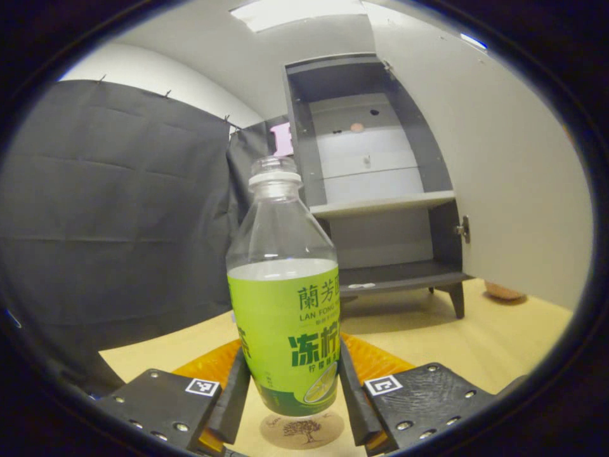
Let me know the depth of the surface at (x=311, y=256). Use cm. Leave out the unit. 9.2
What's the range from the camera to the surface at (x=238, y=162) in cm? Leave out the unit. 88.1
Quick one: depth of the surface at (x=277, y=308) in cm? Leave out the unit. 8.2
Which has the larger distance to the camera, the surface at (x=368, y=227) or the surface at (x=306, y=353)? surface at (x=368, y=227)
